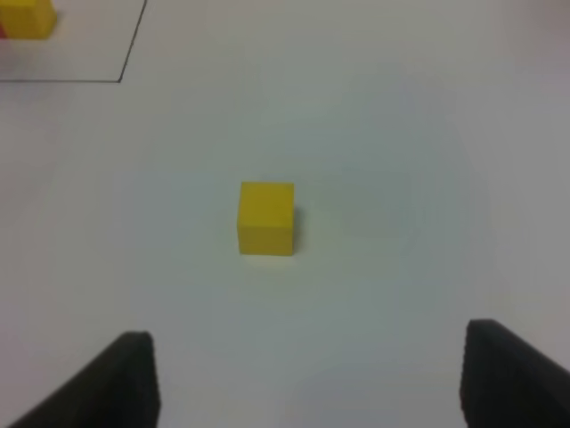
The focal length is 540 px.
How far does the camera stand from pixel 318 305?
38.2cm

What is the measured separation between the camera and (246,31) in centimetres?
57.7

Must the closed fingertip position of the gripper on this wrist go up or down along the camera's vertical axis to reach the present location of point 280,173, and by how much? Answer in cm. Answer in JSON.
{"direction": "up", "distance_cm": 6.5}

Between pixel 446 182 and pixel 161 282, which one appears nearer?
pixel 161 282

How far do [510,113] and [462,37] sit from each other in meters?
0.118

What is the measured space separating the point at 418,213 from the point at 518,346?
340 mm

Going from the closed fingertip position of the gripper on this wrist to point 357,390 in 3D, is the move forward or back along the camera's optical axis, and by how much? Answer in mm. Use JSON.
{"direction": "forward", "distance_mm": 225}

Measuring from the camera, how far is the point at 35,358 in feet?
1.163

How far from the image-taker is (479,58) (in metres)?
0.556

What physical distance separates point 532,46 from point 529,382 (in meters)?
0.564

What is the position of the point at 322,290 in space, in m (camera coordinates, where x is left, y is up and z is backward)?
(-0.026, -0.054, -0.390)

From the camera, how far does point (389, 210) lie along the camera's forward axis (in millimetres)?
435

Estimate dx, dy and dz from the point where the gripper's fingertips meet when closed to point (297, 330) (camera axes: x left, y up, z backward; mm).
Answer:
(-4, -49, -250)

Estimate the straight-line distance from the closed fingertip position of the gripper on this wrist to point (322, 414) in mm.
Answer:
236

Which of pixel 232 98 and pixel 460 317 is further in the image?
pixel 232 98

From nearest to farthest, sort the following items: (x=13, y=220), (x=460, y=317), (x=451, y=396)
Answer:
(x=451, y=396) < (x=460, y=317) < (x=13, y=220)

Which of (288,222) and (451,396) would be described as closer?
(451,396)

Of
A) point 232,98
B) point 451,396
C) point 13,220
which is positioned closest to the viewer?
point 451,396

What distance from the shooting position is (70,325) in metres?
0.369

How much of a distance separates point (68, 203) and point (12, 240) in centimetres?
4.8

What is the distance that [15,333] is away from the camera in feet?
1.198

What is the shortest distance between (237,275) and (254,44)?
0.278 metres

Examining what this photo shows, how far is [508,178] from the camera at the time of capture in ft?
1.503

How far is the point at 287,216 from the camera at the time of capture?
38.4 cm

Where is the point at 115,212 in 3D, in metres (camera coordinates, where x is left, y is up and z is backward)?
(0.135, 0.002, -0.428)

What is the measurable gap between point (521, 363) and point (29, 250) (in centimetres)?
38.7

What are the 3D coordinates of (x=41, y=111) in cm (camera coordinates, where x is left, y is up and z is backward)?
(22.2, 9.3, -49.6)
